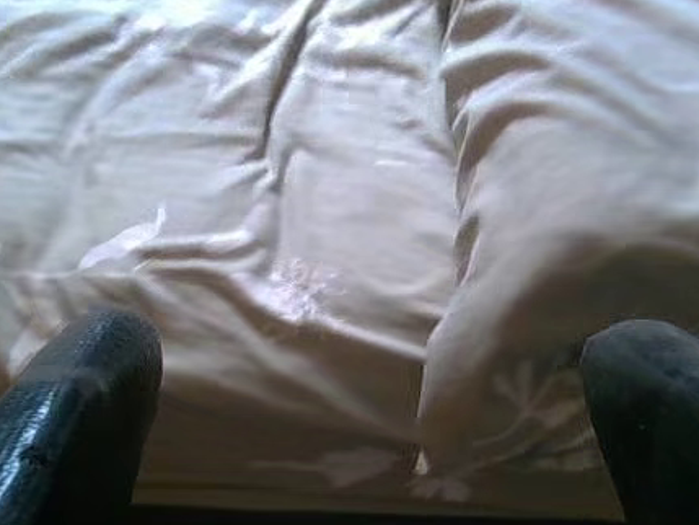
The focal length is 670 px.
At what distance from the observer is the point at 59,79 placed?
0.50m

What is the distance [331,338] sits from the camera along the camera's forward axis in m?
0.39

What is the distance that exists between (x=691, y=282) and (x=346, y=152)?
24.7cm

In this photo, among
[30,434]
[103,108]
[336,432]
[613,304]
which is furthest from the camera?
[103,108]

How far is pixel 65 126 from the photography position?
47.2 cm

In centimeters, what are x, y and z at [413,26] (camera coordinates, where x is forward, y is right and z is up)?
(56.2, 5.2, 19.3)

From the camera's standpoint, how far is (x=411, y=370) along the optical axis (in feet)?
1.25

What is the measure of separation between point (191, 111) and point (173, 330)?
0.588 feet

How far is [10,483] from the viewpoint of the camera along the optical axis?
58 millimetres

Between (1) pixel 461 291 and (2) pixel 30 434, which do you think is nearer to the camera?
(2) pixel 30 434

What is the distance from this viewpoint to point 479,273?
34.2 centimetres

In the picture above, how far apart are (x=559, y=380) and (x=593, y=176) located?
0.11 m

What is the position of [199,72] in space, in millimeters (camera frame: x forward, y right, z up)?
(514, -115, 145)

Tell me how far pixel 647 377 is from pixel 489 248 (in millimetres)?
261

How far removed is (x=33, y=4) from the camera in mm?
548

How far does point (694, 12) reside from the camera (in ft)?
1.32

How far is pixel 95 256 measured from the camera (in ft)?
1.35

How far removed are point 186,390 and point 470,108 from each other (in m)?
0.24

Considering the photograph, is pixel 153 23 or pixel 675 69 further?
pixel 153 23

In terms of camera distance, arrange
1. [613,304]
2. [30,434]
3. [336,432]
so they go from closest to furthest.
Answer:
[30,434] < [613,304] < [336,432]

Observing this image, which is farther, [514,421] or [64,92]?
[64,92]

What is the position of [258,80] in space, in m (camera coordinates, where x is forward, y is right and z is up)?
(0.513, -0.070, 0.138)

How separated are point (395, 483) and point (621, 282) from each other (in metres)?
0.22
